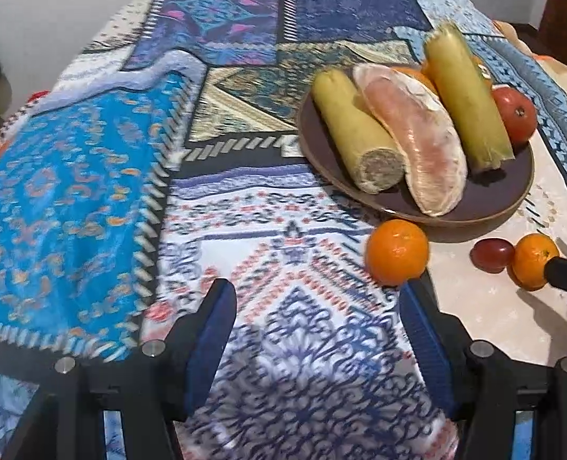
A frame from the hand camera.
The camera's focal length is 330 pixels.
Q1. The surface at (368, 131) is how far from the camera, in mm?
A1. 182 mm.

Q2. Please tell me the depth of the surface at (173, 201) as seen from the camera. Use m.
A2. 0.221 m.

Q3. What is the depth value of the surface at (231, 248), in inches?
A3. 7.9 in.

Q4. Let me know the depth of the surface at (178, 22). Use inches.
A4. 12.7 in.

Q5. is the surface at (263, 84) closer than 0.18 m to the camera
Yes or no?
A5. No.

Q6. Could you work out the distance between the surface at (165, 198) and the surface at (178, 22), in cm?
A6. 25.3 cm.

